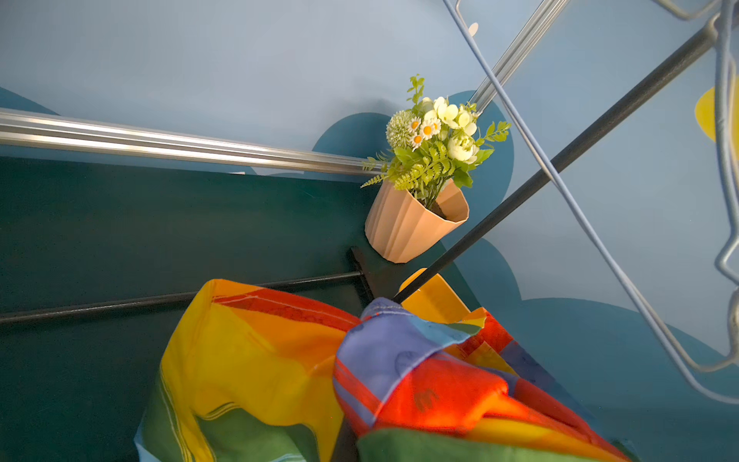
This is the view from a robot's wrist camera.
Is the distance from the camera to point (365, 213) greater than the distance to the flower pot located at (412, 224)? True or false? True
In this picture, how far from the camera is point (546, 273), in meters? 0.619 meters
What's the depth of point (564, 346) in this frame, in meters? 0.613 meters
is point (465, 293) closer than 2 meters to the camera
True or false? True
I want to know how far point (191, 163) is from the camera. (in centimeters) 48.3 centimeters
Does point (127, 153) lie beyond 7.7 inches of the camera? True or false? True
